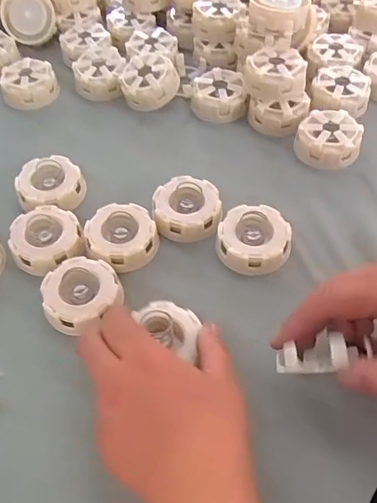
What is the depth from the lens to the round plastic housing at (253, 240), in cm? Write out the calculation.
Edges: (215, 240), (291, 240)
Physical span across the line of sight ~ 6.4 cm
Span in the image = 291 - 215 = 76 px
Focal length ~ 460 px
Distance = focal length * physical span / span in the image = 460 * 6.4 / 76 = 38.7 cm
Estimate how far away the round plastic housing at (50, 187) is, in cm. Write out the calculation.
Edges: (14, 184), (86, 184)
Physical span across the line of sight ~ 6.7 cm
Span in the image = 86 - 14 = 72 px
Distance = focal length * physical span / span in the image = 460 * 6.7 / 72 = 42.8 cm
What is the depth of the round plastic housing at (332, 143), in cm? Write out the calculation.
Edges: (294, 139), (362, 139)
Physical span across the line of sight ~ 6.6 cm
Span in the image = 362 - 294 = 68 px
Distance = focal length * physical span / span in the image = 460 * 6.6 / 68 = 44.6 cm
